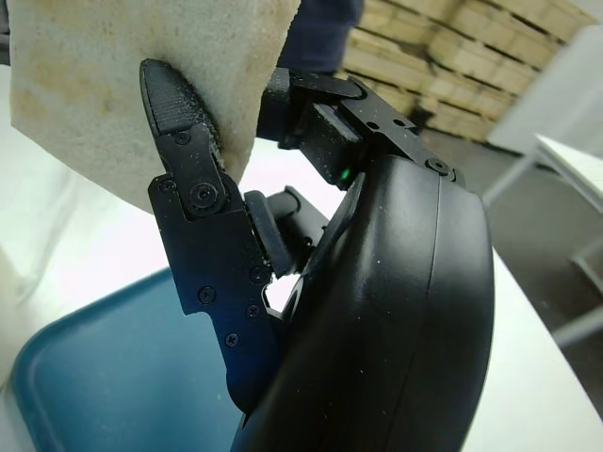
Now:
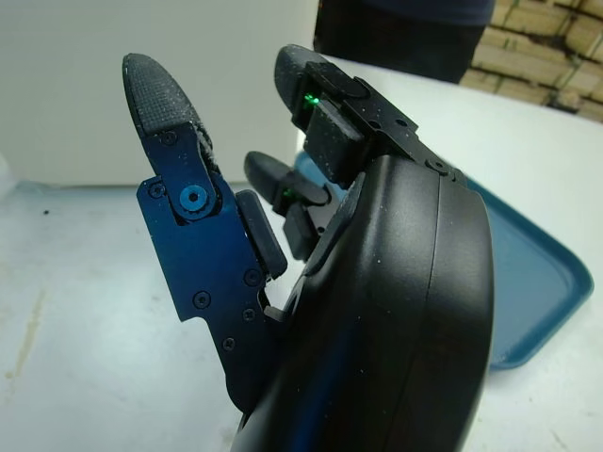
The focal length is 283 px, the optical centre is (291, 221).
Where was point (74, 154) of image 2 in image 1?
out of view
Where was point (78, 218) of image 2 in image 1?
out of view
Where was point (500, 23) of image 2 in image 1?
[376, 30]
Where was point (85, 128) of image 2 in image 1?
out of view
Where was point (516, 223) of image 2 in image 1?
hidden
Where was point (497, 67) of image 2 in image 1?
[372, 73]
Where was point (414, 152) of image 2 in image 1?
on the gripper
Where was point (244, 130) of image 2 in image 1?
out of view
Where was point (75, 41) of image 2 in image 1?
out of view
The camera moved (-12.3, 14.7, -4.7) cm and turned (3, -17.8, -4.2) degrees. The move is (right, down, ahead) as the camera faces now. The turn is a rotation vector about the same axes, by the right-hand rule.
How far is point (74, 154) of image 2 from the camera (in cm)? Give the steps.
Match in image 1: out of view, so can't triangulate
Depth ≈ 23.3 cm
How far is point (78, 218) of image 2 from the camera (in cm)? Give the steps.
Match in image 1: out of view, so can't triangulate
Depth ≈ 24.0 cm
